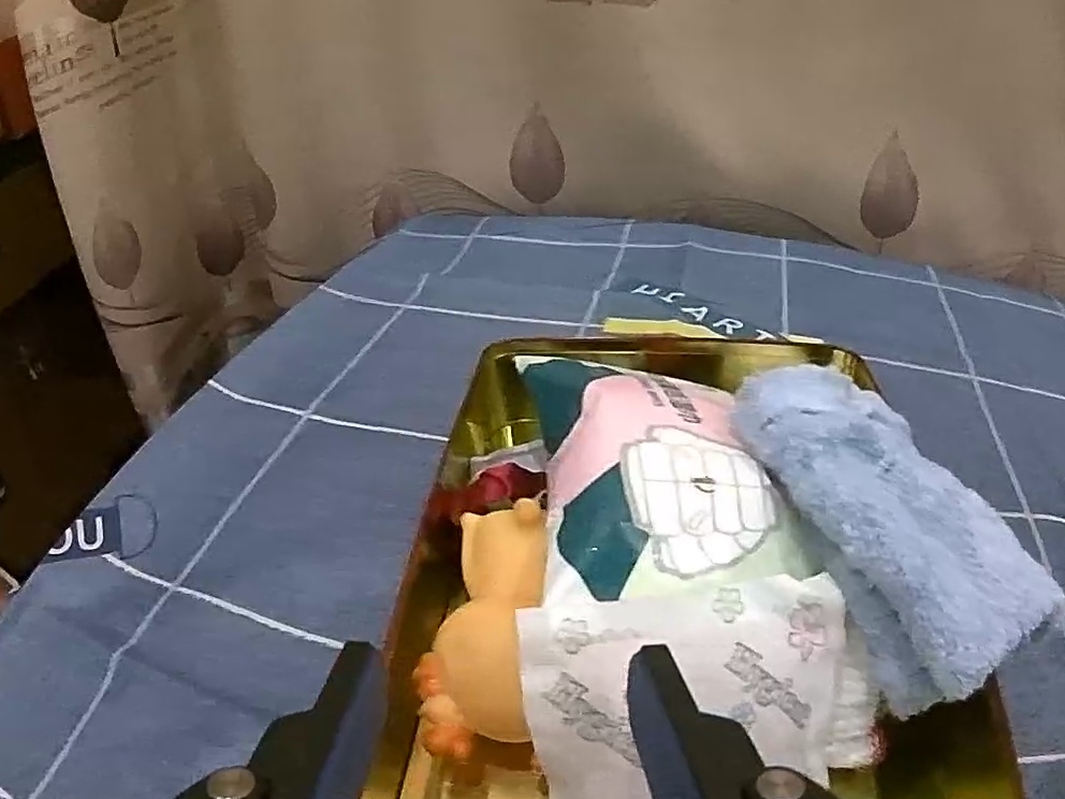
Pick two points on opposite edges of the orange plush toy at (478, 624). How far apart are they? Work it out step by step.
True span ≈ 7.5 cm
Edge pixels: (467, 757), (488, 513)
Apparent span = √((488 − 467)² + (757 − 513)²) = 245 px
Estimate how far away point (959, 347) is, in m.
0.346
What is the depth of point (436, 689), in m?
0.183
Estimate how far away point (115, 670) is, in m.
0.231
